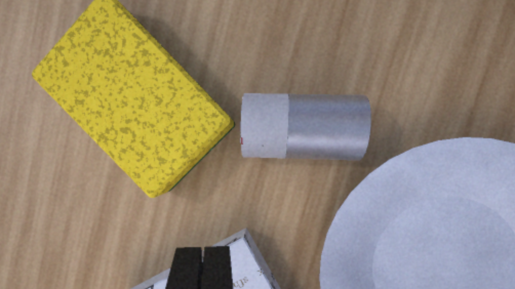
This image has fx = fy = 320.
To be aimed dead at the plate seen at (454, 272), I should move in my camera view down.
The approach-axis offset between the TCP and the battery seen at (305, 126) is 2.3in.
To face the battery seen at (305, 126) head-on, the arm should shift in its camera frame up.
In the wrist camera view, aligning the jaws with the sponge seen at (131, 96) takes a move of 1.5in to the left and 1.6in up.
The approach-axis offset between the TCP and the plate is 1.6in.
